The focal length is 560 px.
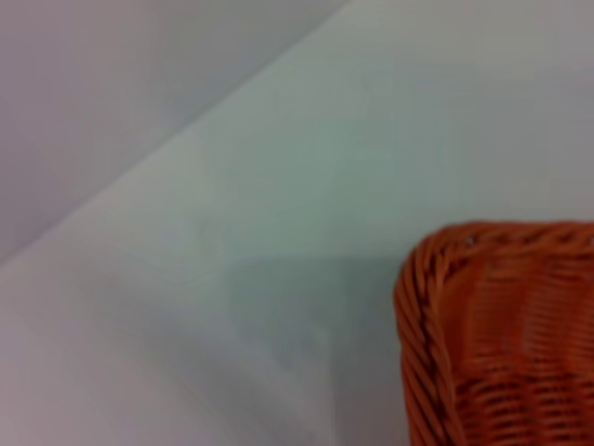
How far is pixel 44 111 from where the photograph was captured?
0.887ft

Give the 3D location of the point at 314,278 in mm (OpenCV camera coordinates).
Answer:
(13, 30, 324)

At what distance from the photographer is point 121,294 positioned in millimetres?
316

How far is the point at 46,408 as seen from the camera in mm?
286

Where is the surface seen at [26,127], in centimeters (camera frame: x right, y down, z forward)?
(-12.5, -4.6, 27.0)

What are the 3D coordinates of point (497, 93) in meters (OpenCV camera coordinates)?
(0.141, -0.090, 0.389)

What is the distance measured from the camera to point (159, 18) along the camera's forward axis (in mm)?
281

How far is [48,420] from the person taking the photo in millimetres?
283

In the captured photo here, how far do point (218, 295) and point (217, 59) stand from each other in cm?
13.9

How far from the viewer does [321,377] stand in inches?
11.71

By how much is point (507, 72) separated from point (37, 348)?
13.63 inches

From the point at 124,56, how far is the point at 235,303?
0.141 meters

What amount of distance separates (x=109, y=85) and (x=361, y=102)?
0.560 ft

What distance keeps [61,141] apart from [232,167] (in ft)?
0.342

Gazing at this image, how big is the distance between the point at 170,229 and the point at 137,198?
30mm

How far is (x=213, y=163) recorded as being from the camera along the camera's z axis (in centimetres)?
35.9

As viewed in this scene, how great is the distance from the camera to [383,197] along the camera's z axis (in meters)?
0.350

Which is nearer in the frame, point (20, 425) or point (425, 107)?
point (20, 425)

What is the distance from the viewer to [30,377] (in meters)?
0.294
